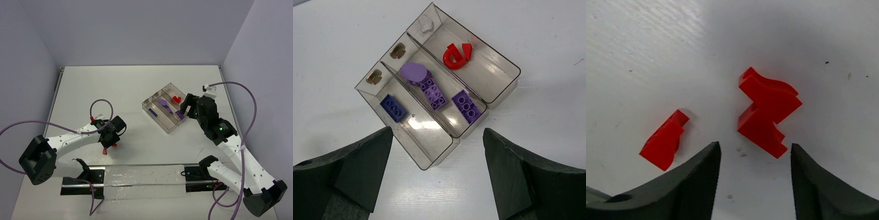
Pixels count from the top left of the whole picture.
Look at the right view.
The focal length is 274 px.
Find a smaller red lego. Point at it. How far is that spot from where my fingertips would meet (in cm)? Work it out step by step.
Where the fingertips would meet: pixel (753, 147), depth ≈ 14.9 cm
Smaller red lego: pixel (665, 141), depth ≈ 15.8 cm
Forward = object depth - fingertip depth = 15.8 - 14.9 = 0.9 cm
Right of the fingertips ≈ -5.2 cm
Down from the fingertips ≈ -0.2 cm
Distance = sqrt(forward^2 + right^2 + down^2) = sqrt(0.9^2 + (-5.2)^2 + (-0.2)^2) = 5.3 cm
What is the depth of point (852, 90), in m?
0.16
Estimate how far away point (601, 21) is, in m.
0.14
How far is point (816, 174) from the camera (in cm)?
9.8
